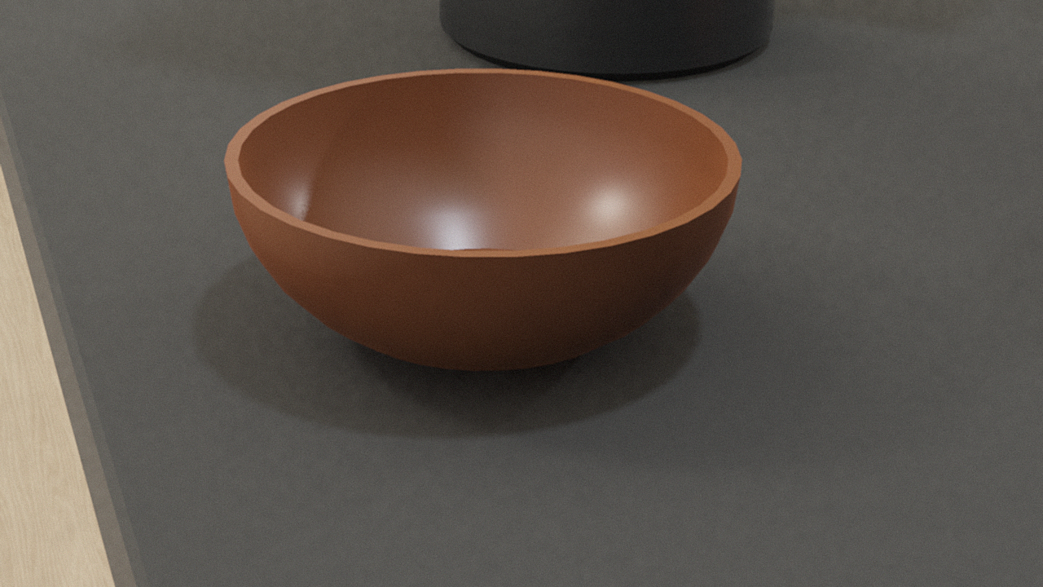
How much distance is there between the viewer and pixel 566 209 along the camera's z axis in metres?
0.483

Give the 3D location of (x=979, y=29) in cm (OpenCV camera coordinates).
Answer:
(15.5, -8.9, 66.3)

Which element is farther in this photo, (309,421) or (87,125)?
(87,125)

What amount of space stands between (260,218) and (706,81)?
0.238 meters

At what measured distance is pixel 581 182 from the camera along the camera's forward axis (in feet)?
1.586

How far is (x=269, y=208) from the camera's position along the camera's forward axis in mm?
406

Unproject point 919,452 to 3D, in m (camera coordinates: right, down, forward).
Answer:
(0.082, 0.033, 0.402)

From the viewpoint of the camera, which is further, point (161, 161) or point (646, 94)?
point (161, 161)

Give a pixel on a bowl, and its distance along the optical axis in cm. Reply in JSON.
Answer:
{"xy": [482, 196], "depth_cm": 48.7}

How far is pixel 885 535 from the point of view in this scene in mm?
373

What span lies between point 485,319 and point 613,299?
0.089 feet

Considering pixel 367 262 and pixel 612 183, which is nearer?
pixel 367 262

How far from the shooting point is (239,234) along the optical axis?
1.635ft

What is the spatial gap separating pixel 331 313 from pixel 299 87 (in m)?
0.203

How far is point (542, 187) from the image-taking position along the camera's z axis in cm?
48.7

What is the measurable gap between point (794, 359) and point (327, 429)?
107mm

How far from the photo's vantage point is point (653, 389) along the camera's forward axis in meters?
0.426

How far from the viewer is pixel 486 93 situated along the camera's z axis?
1.601ft
